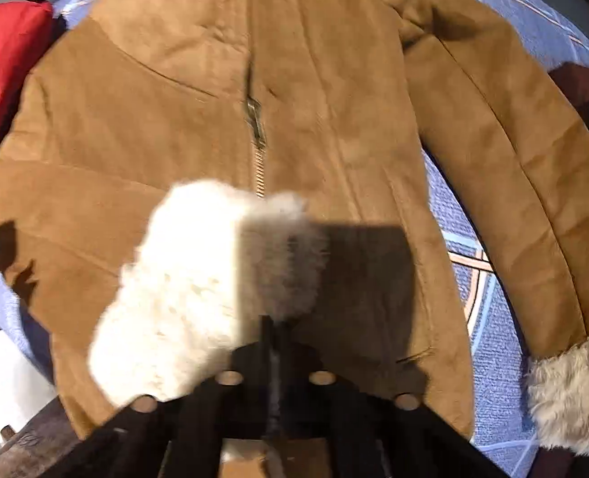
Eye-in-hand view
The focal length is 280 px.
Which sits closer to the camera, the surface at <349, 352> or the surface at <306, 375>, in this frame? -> The surface at <306, 375> is closest.
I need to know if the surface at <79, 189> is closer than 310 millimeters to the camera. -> Yes.
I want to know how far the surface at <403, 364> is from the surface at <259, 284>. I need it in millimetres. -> Approximately 83 millimeters.
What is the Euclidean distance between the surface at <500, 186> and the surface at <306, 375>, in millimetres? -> Estimated: 148 millimeters.
